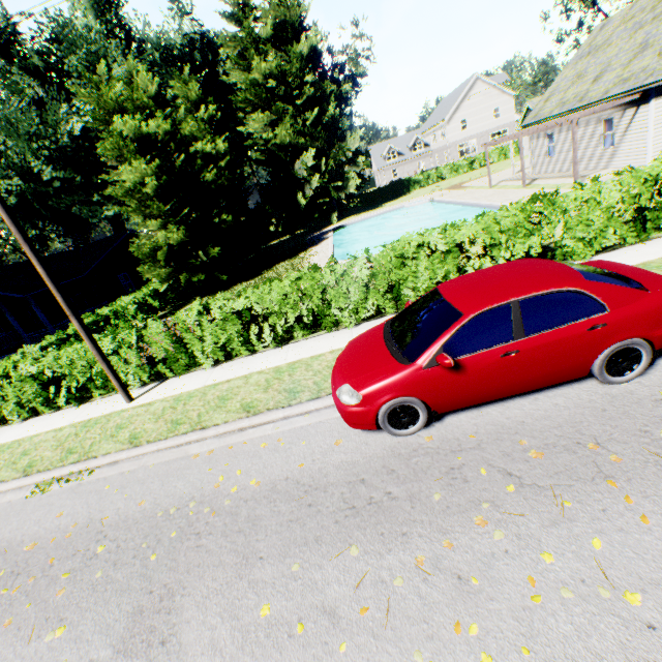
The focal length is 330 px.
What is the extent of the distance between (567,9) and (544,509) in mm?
65948

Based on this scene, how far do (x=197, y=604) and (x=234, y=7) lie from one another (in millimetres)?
45834

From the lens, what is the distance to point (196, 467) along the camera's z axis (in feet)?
19.0

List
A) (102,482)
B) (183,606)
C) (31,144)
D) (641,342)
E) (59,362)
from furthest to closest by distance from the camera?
(31,144), (59,362), (102,482), (641,342), (183,606)

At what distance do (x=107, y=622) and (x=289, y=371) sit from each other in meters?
4.89

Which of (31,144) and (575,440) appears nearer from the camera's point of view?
(575,440)

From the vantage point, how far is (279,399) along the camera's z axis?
675 cm

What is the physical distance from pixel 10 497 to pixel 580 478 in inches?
393

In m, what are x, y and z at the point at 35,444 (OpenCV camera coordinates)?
(-7.56, 2.90, 8.47)

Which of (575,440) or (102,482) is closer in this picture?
(575,440)

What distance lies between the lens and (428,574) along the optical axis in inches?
125

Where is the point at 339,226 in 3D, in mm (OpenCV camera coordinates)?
(917, -10953, 34531)

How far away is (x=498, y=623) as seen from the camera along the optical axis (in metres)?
2.72

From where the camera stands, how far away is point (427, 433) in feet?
15.8

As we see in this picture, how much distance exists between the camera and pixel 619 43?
18.4m

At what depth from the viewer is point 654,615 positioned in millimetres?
2482

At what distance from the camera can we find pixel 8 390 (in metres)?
9.74

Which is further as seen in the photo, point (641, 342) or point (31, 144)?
point (31, 144)

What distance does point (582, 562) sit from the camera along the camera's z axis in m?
2.91

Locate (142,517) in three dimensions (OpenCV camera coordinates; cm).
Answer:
(-290, 287, 508)

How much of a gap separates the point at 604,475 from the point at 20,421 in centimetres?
1448

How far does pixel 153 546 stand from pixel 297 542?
7.07 ft

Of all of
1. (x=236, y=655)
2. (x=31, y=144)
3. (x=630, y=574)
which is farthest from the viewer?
(x=31, y=144)
